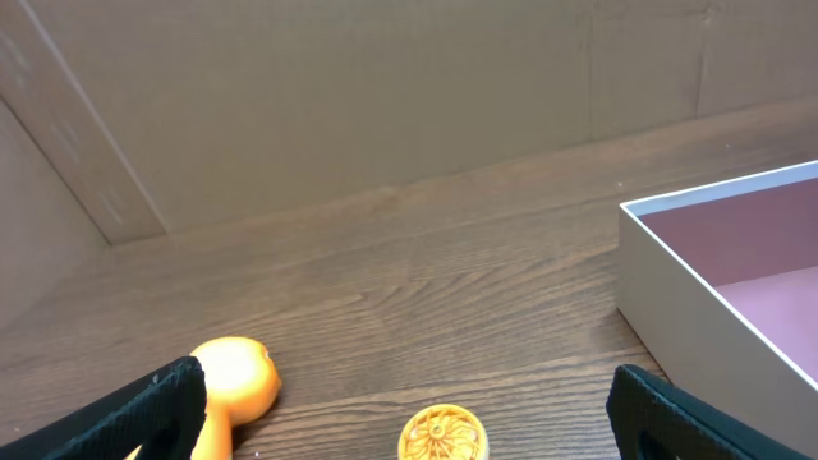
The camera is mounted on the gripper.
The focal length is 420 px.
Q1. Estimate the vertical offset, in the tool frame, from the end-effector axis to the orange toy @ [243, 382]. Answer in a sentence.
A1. The TCP, moving up or down in the gripper's own frame to center on the orange toy @ [243, 382], needs to go 0.143 m down.

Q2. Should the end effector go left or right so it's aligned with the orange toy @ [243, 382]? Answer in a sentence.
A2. From the hand's current position, the orange toy @ [243, 382] is to the left.

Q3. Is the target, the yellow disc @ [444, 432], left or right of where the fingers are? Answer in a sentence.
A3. Relative to the gripper, the yellow disc @ [444, 432] is on the right.

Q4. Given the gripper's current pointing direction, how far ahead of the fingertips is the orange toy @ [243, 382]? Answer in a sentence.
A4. The approach depth from the fingertips to the orange toy @ [243, 382] is about 0.135 m.

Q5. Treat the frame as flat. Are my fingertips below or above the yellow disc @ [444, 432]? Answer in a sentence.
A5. In the frame, the fingertips are above the yellow disc @ [444, 432].

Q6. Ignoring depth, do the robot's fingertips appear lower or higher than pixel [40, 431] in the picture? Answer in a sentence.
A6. In the picture, the robot's fingertips appear higher than pixel [40, 431].

